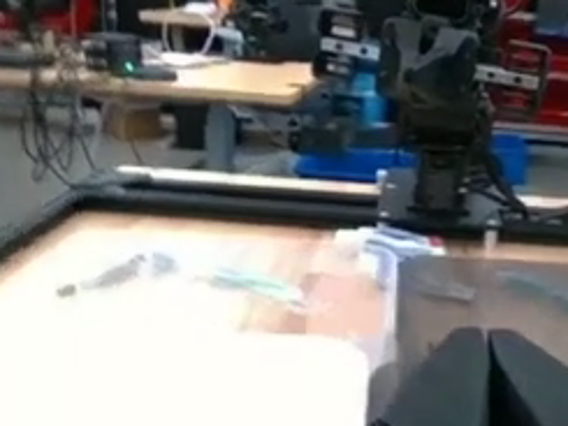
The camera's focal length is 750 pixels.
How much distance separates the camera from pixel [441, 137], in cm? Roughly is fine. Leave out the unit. 71
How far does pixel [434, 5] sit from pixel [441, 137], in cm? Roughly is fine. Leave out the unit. 17
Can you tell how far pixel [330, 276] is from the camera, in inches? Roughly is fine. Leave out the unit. 25
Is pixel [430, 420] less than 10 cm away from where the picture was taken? yes
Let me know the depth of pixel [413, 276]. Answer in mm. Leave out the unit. 459
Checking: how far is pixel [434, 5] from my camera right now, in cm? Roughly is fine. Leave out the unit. 56
